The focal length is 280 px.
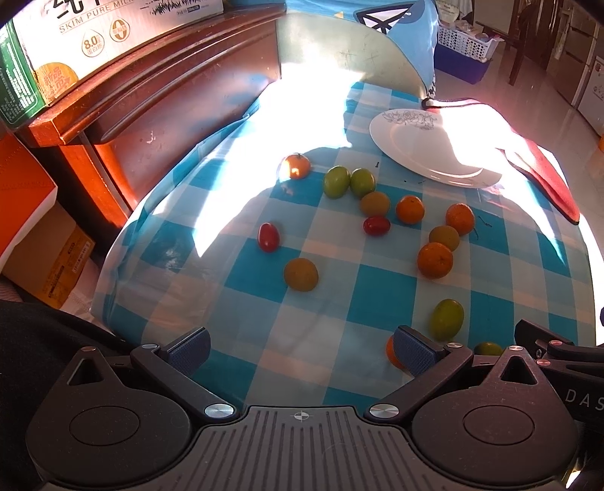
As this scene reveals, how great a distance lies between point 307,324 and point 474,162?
328 mm

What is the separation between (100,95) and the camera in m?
0.17

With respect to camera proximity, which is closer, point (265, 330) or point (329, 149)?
point (265, 330)

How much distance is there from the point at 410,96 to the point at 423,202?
0.32 metres

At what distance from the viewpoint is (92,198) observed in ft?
0.90

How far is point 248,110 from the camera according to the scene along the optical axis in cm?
43.7

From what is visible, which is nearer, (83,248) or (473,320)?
(473,320)

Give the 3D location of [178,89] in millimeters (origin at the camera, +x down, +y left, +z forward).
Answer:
(-208, 151, 272)

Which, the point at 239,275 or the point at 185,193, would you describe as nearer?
the point at 239,275

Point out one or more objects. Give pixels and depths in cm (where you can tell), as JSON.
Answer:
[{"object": "milk carton box", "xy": [113, 27]}, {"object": "orange", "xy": [390, 353]}, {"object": "white plate", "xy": [426, 147], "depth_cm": 34.9}, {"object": "dark wooden cabinet", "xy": [158, 94], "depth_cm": 24.6}, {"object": "blue-and-white checked tablecloth", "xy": [384, 286], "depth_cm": 24.3}]

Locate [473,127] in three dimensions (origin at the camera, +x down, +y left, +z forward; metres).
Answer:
(-0.231, -0.295, 0.381)

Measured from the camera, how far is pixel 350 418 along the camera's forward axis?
0.06 m

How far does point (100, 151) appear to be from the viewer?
20.9 cm

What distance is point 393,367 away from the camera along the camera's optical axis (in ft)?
0.67

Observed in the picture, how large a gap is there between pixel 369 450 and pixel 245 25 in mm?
487

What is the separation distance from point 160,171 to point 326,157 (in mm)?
210

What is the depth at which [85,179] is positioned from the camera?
0.24m

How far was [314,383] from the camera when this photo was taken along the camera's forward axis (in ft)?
0.66
